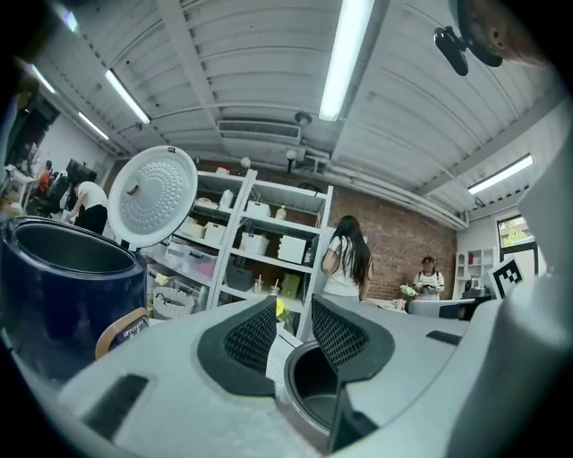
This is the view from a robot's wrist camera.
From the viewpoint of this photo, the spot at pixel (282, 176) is 2.3 m away.
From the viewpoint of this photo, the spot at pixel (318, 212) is 2.0 m away.
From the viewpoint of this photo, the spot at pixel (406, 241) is 2.2 m away.
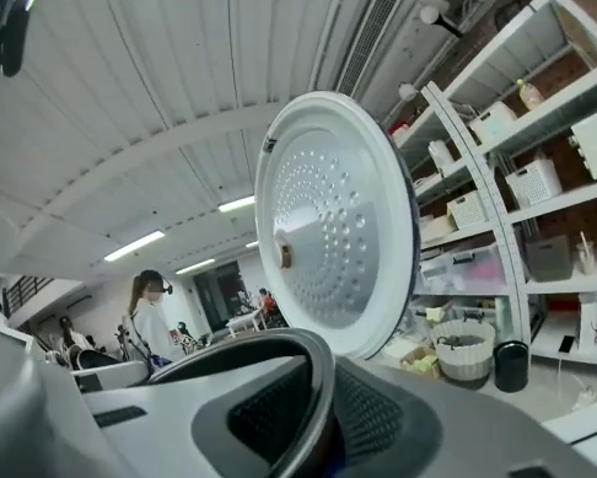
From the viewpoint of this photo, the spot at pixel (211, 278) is 5.1 m away.
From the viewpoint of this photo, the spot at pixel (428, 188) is 1.2 m away.
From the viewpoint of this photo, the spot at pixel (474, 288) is 0.9 m away.
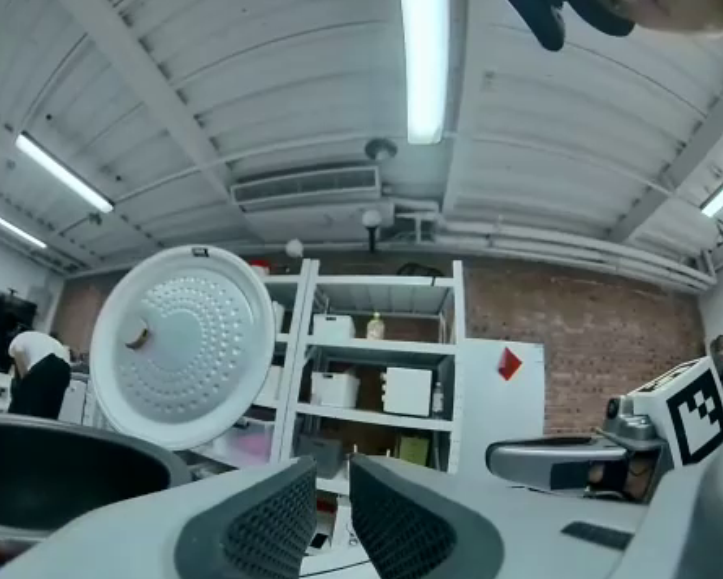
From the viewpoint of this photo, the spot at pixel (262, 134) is 1.7 m away.
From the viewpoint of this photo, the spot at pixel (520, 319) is 2.0 m away.
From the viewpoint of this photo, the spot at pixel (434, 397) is 1.4 m away.
